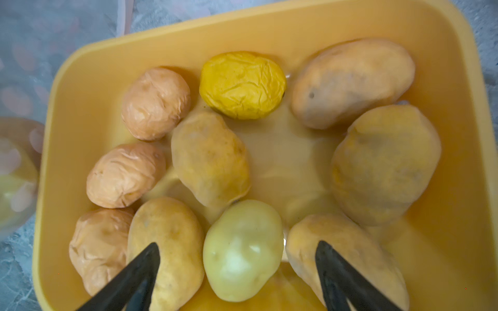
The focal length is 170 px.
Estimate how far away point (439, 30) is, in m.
0.112
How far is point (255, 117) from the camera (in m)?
0.173
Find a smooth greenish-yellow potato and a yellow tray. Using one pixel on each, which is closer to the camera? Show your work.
Smooth greenish-yellow potato: at (244, 238), depth: about 14.1 cm
Yellow tray: at (431, 37), depth: about 11.7 cm
Compare the depths: 11.7 < 14.1
Closer to the camera: yellow tray
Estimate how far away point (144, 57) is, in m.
0.179
